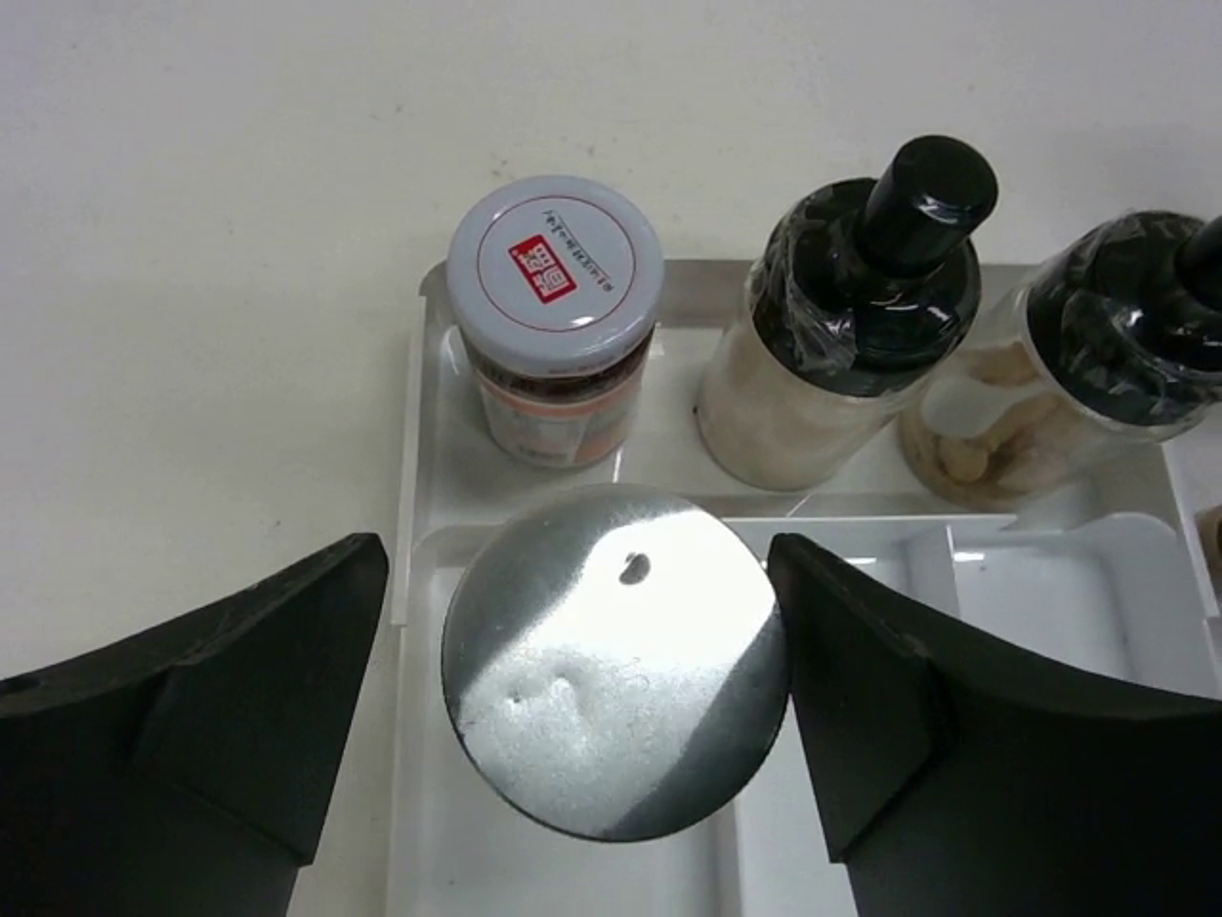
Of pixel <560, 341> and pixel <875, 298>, pixel <560, 341> is lower.
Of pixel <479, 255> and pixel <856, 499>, pixel <479, 255> is higher.
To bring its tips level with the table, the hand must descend 131mm.
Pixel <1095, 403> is 92mm above the table.
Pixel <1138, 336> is 112mm above the table.
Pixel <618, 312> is 97mm above the table.
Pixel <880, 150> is 0mm above the table.
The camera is 278mm above the table.
